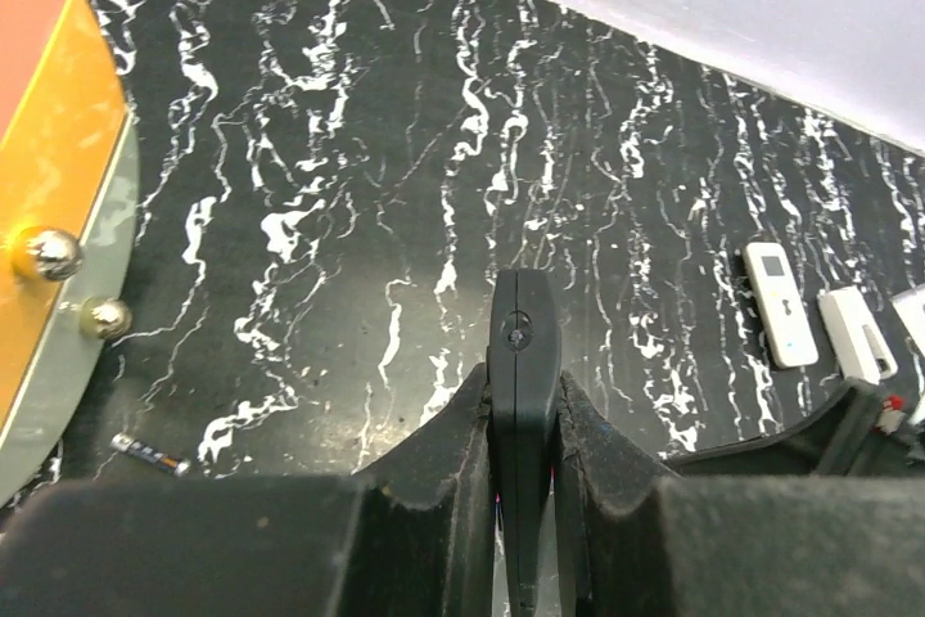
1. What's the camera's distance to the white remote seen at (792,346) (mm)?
543 millimeters
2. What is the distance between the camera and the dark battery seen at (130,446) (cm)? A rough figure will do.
32 centimeters
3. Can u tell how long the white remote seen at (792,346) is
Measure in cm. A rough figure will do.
13 centimeters
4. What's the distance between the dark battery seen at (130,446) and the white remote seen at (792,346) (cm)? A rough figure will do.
54 centimeters
